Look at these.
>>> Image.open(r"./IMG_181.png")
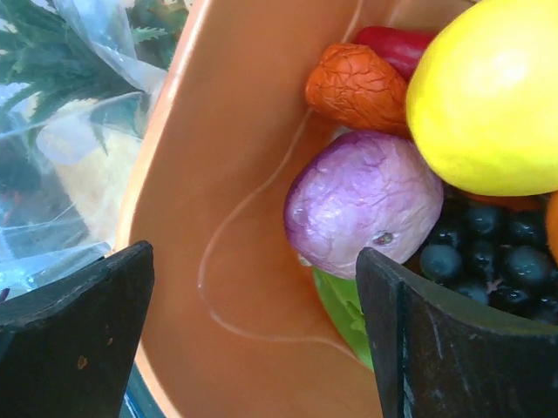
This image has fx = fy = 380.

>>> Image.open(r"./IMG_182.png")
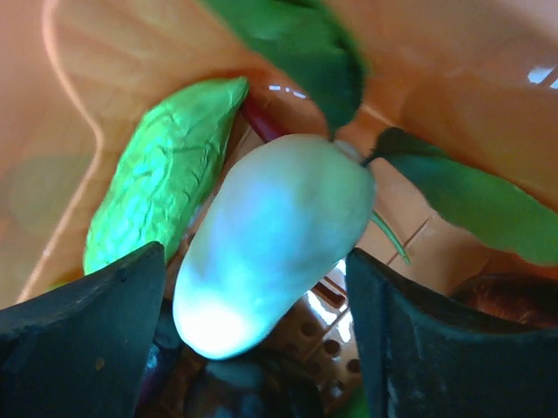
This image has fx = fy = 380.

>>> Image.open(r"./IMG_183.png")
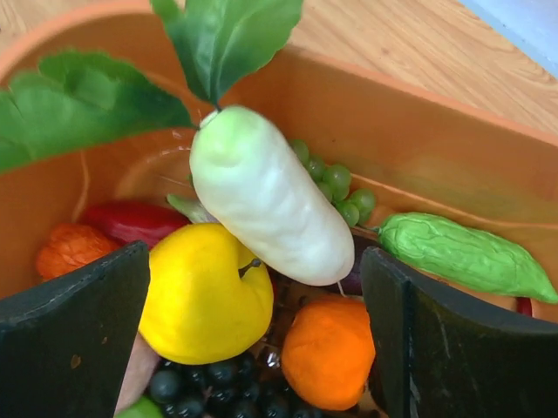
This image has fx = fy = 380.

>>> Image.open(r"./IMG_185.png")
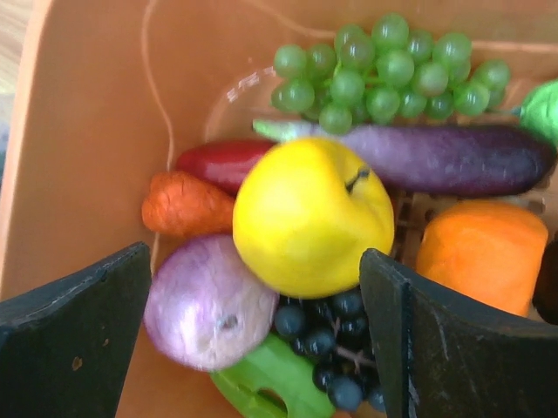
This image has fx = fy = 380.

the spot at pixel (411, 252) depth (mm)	254
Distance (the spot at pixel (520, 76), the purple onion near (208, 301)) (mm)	219
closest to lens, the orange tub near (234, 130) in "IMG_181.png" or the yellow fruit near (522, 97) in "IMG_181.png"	yellow fruit
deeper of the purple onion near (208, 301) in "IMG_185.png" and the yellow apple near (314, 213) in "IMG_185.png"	purple onion
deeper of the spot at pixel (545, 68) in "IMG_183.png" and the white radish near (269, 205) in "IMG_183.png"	spot at pixel (545, 68) in "IMG_183.png"
